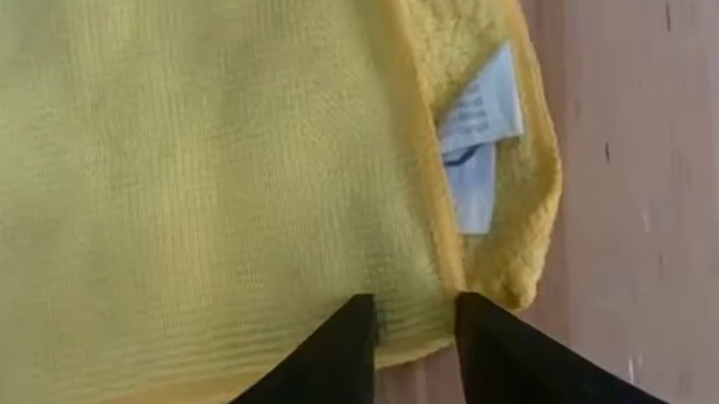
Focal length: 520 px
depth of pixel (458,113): 11 centimetres.
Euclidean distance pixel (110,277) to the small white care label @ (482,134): 9 centimetres.
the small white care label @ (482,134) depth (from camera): 11 centimetres.
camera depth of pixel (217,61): 12 centimetres.
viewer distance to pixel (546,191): 11 centimetres.
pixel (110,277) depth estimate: 11 centimetres.
